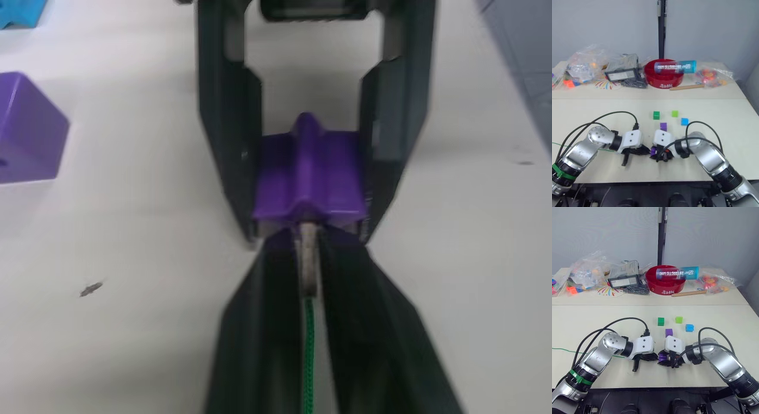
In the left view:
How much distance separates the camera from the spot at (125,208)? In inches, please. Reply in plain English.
In this image, the depth of the spot at (125,208) is roughly 5.0 inches.
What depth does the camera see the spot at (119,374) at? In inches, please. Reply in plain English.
The distance from the camera to the spot at (119,374) is 4.0 inches.
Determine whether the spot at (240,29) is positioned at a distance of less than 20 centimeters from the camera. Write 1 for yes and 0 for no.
1
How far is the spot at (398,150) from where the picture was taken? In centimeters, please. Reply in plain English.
The spot at (398,150) has a depth from the camera of 8.9 centimeters.
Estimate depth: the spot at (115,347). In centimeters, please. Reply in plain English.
Measured from the camera, the spot at (115,347) is 10.5 centimeters away.
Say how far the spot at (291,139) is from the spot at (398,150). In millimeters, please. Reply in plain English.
The estimated distance from the spot at (398,150) to the spot at (291,139) is 33 millimeters.
